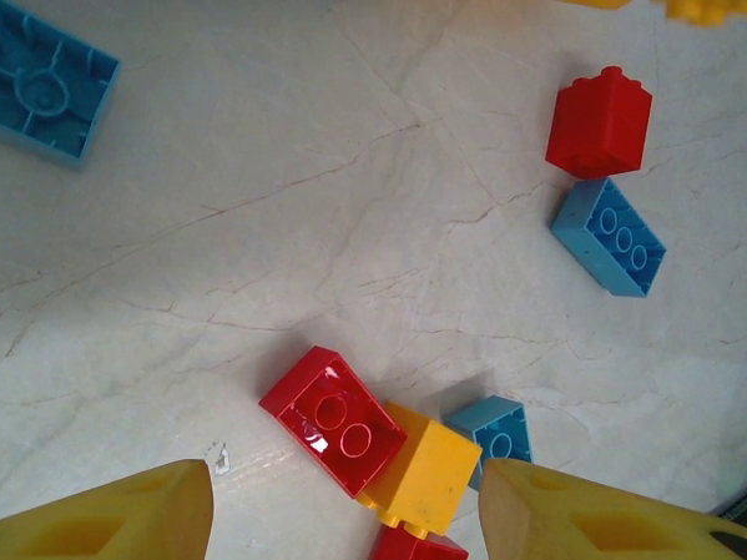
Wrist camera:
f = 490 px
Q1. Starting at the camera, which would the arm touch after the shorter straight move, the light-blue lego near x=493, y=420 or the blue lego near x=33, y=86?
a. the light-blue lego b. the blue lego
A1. b

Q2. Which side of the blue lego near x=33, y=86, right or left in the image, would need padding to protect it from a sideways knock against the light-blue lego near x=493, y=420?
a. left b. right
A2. b

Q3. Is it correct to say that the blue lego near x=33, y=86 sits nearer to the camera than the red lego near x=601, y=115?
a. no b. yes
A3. b

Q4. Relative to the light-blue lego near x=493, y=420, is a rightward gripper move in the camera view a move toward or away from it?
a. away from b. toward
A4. b

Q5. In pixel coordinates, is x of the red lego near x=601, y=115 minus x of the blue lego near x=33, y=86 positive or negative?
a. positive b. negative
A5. a

